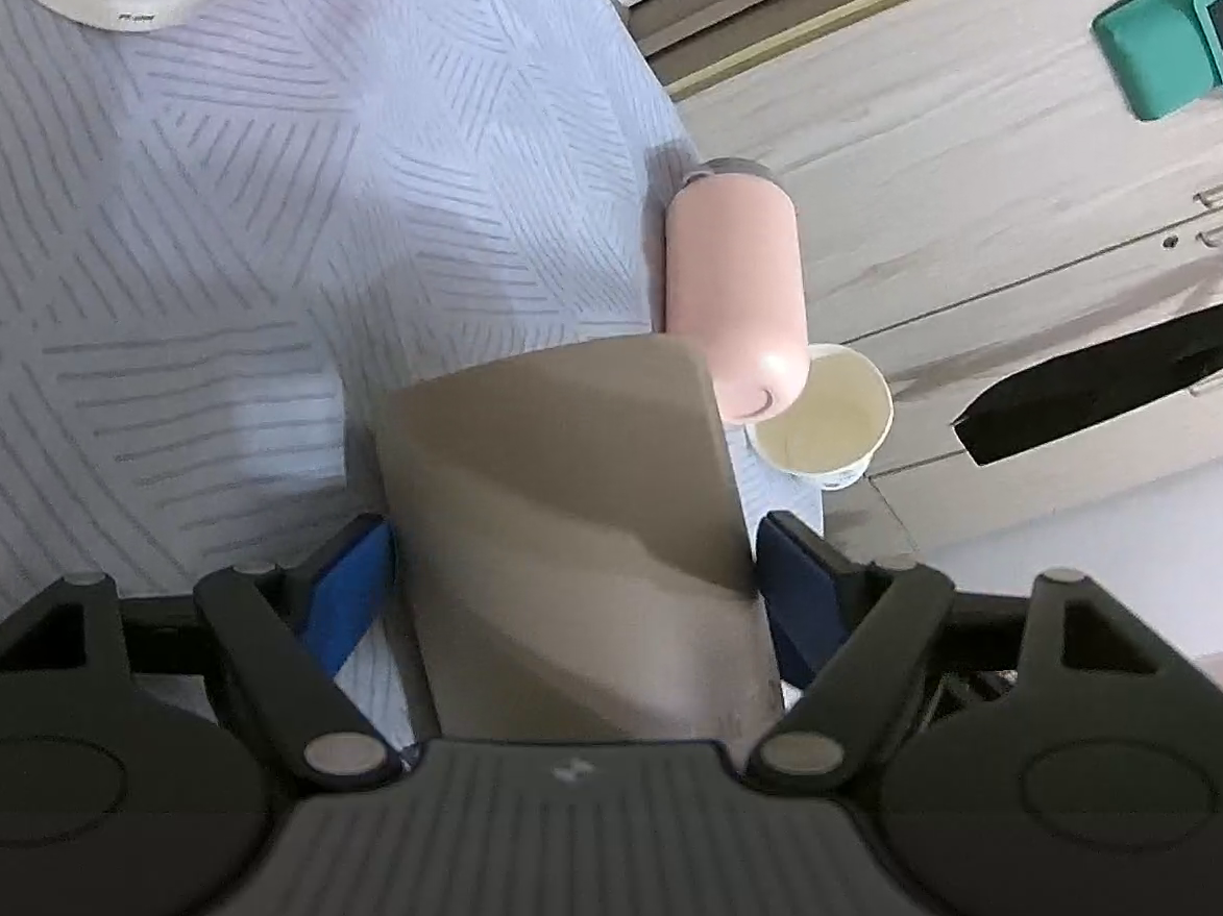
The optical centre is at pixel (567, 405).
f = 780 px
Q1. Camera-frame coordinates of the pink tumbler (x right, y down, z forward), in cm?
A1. [6.9, -3.0, 31.4]

